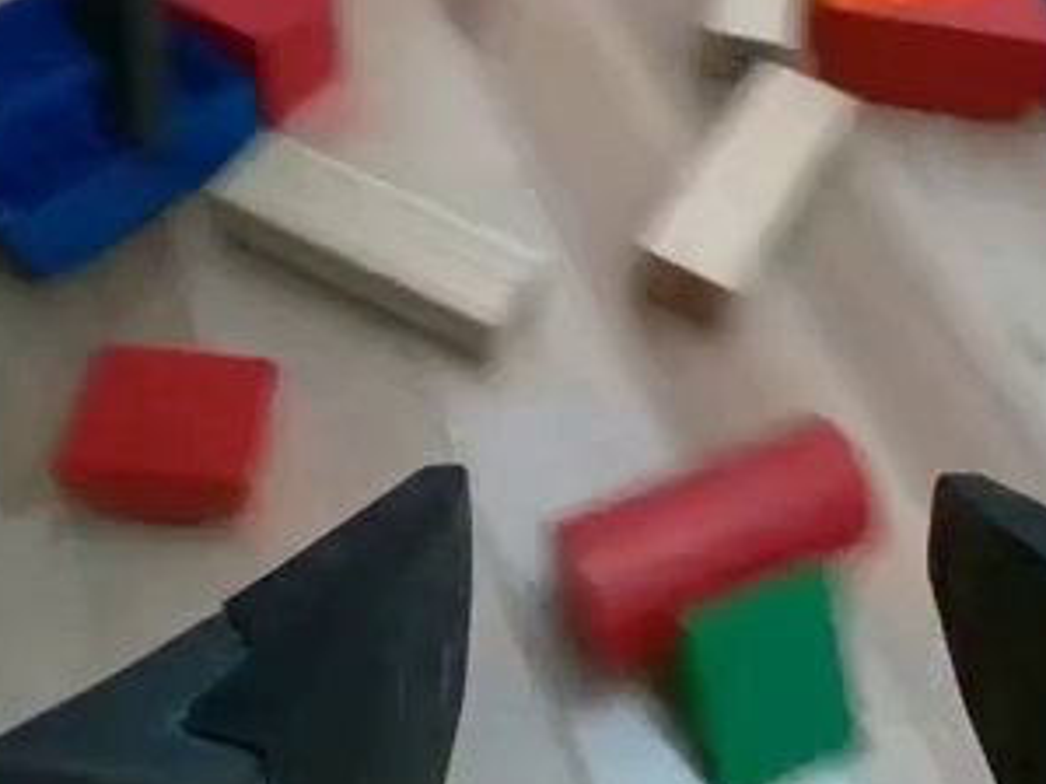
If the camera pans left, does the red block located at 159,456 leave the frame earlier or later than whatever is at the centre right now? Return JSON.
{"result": "later"}
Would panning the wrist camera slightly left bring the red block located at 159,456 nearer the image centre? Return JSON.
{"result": "yes"}
